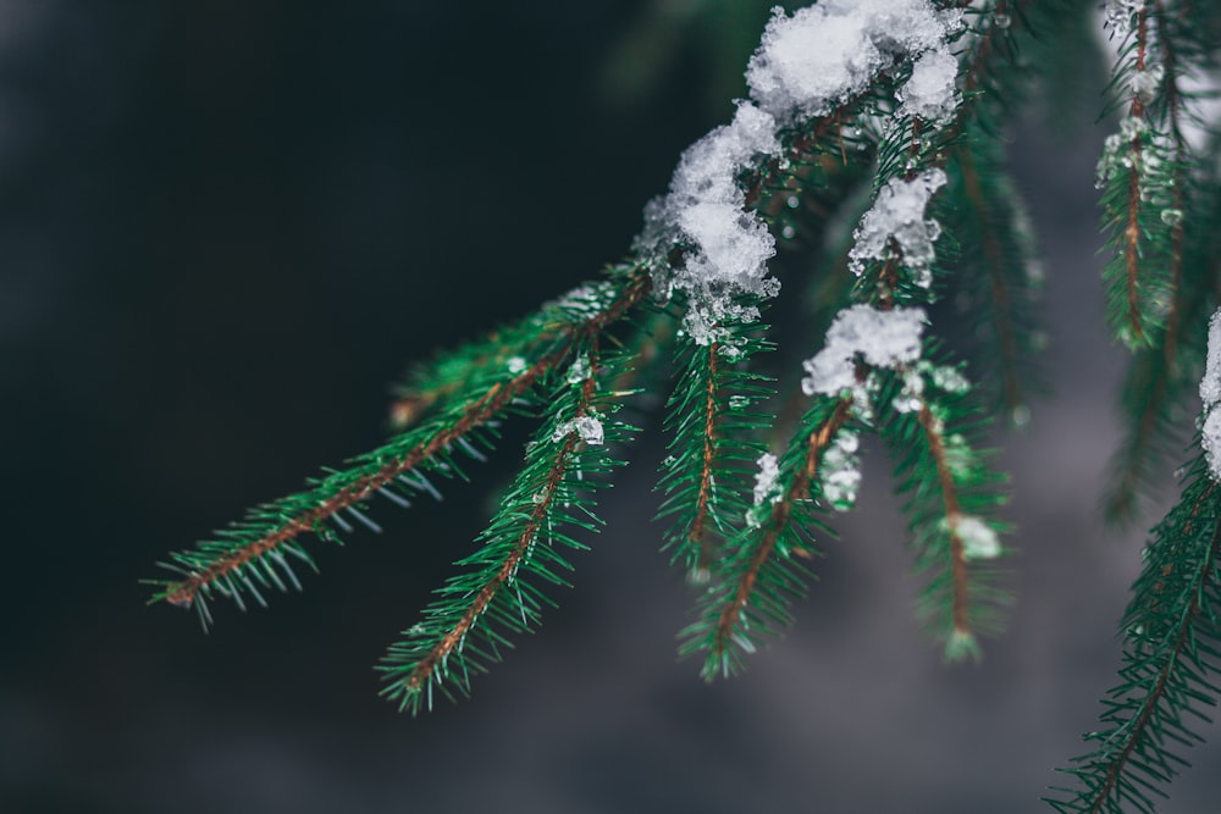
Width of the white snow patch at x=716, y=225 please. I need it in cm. About 3.5 cm.
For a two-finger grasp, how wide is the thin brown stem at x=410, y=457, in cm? About 0.5 cm.
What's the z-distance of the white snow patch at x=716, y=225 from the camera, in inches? About 9.3 in.
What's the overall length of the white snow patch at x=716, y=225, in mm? About 67 mm.
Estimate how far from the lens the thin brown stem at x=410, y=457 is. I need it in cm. About 24.5 cm.
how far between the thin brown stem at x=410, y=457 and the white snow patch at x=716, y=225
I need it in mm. About 108 mm.
